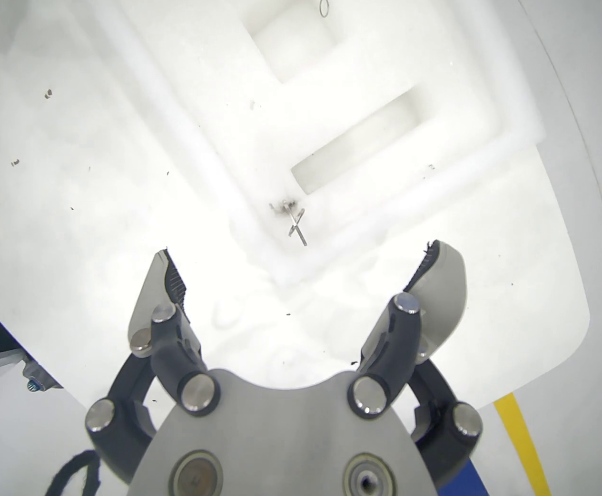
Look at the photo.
Q: I want to know how far the white foam tray seen at [495, 110] is from the camera. [m] Digits only.
A: 0.136
Q: I want to know how far the key seen at [296, 225] is from the camera. [m] Digits only.
A: 0.164
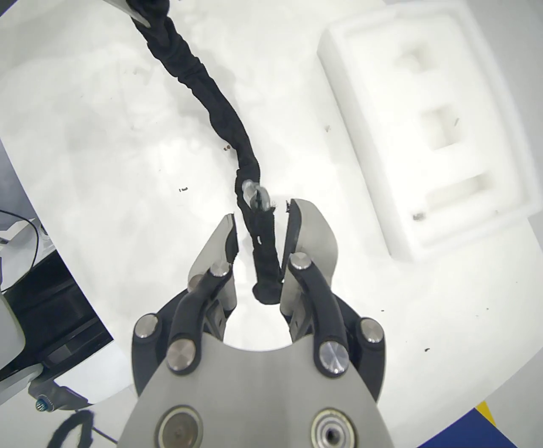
Q: I want to know how far the spot at [50, 360] is from the camera. [m] Digits only.
A: 0.544
Q: I want to know how far the white foam tray seen at [424, 128] is from the camera. [m] Digits only.
A: 0.232
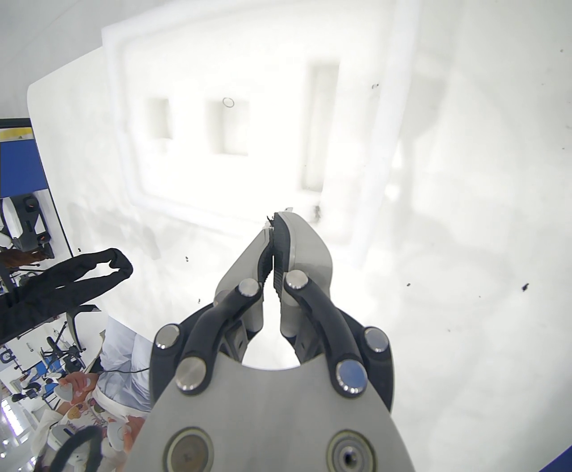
Q: I want to know how far the white tray seen at [120, 134] is from the camera. [m] Digits only.
A: 0.250
Q: I want to know how far the spot at [368, 5] is from the camera. [m] Digits only.
A: 0.118
